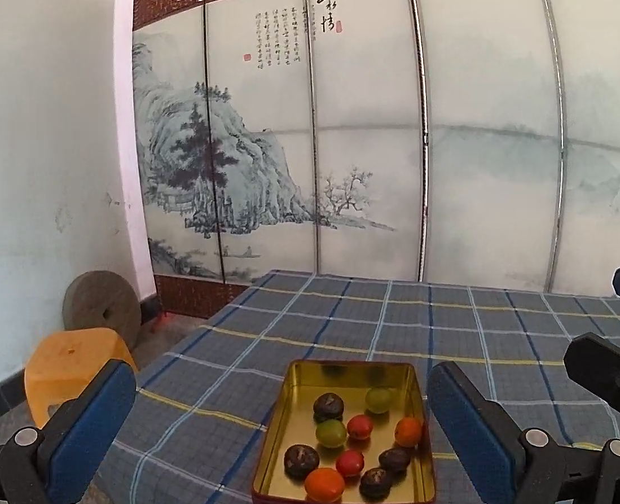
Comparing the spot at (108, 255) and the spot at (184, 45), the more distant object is the spot at (108, 255).
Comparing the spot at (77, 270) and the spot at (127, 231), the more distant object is the spot at (127, 231).
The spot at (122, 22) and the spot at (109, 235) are one hundred twenty-four centimetres apart.
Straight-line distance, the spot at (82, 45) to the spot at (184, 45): fifty-seven centimetres.
